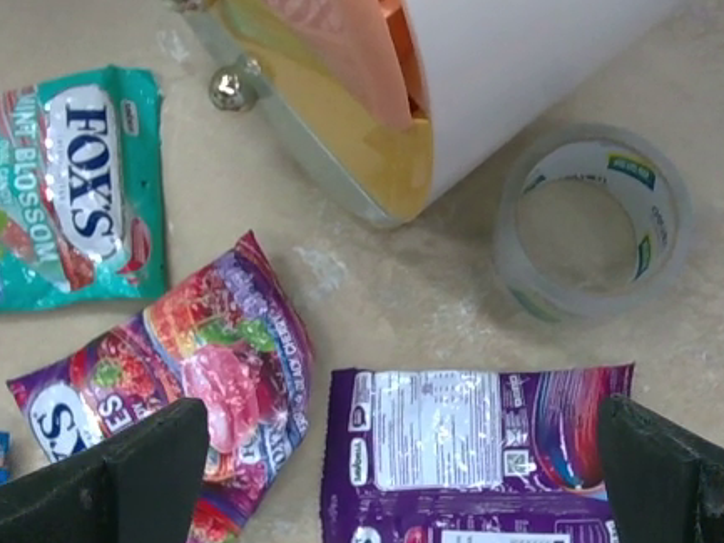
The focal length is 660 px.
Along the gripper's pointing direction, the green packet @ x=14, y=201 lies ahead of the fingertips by 172mm.
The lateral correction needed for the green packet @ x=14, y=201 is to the left.
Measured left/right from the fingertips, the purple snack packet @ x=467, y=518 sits 31mm right.
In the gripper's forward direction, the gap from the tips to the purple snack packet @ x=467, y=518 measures 48mm.
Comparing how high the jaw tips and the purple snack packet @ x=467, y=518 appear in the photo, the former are higher.
